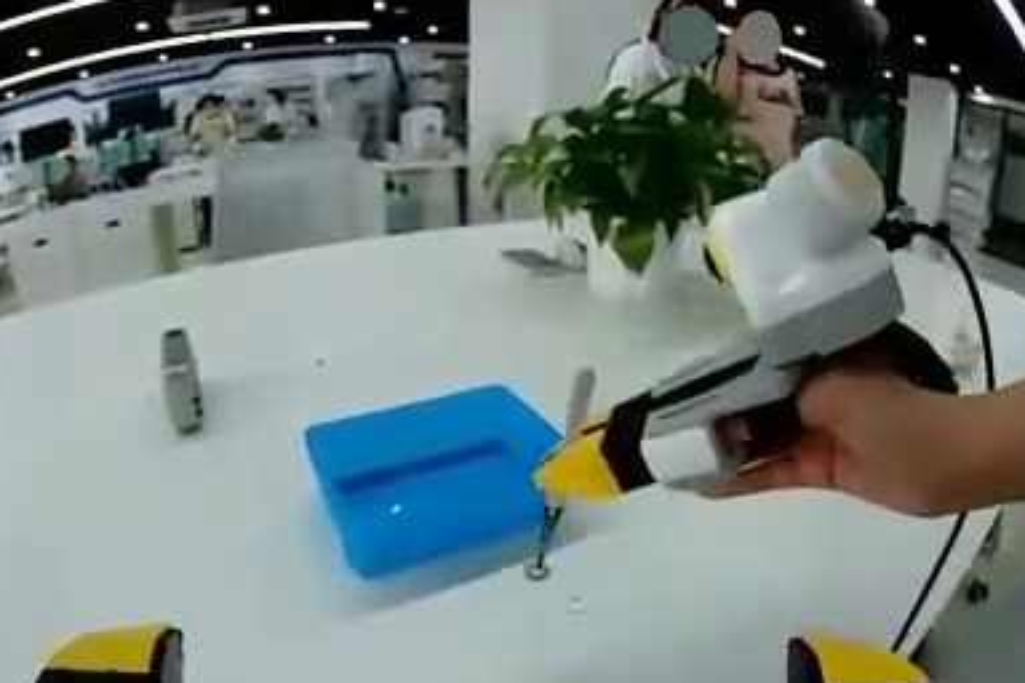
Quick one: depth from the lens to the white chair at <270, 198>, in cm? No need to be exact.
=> 168 cm
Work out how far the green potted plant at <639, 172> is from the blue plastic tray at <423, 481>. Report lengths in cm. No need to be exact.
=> 46 cm
